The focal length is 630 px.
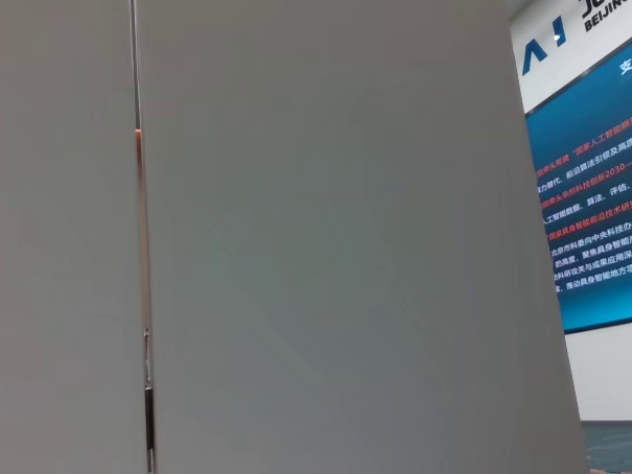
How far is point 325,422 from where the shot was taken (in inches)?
19.05

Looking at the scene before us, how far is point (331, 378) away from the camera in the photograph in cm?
49.5

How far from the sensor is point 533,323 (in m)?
0.592

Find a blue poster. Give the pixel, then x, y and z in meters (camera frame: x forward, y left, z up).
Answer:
[594,189], at (5.965, -2.622, 0.447)

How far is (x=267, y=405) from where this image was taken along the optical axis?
0.468 meters

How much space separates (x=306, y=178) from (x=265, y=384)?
6.79 inches

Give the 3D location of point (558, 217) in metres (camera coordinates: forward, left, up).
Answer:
(6.417, -2.455, 0.196)

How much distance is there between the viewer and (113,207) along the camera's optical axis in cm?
46.0

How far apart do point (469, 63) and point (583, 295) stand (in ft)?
19.808

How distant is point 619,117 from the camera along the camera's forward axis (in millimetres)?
5617

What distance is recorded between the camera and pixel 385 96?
58.4 cm

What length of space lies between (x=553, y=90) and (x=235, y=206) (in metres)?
6.423

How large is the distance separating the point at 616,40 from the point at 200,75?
19.816 ft

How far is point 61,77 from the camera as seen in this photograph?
0.468m

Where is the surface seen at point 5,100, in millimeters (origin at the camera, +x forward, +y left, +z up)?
(449, 216, 95)

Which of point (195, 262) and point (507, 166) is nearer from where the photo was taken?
point (195, 262)

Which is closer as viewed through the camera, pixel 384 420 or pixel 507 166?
pixel 384 420

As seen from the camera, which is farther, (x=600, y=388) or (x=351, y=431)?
(x=600, y=388)
